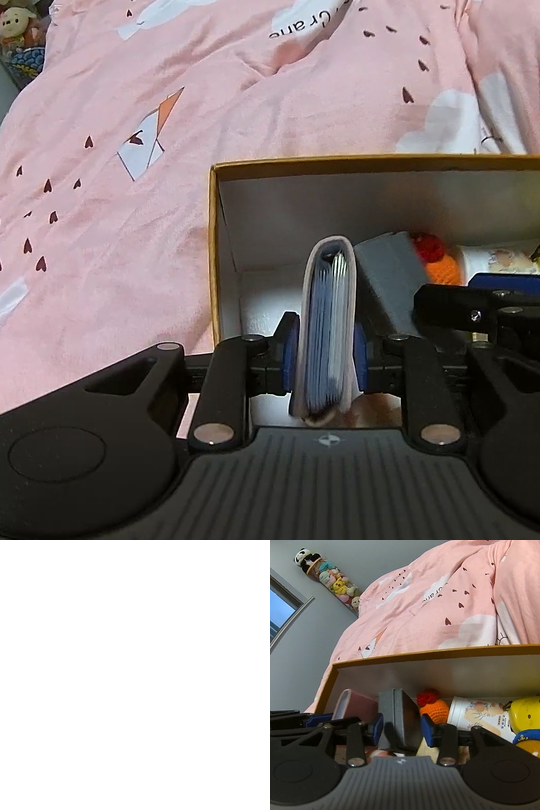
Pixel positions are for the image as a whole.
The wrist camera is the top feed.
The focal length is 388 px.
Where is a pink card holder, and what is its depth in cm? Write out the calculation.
Position in the image: (328, 324)
Edges: (299, 326), (355, 333)
Apparent size = sqrt((355 - 299)^2 + (333 - 326)^2) = 56 px
Actual size ≈ 1.7 cm
Distance = focal length * actual size / apparent size = 388 * 1.7 / 56 = 11.8 cm
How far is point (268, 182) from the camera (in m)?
0.18
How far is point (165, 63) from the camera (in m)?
0.43
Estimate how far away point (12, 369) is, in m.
0.17
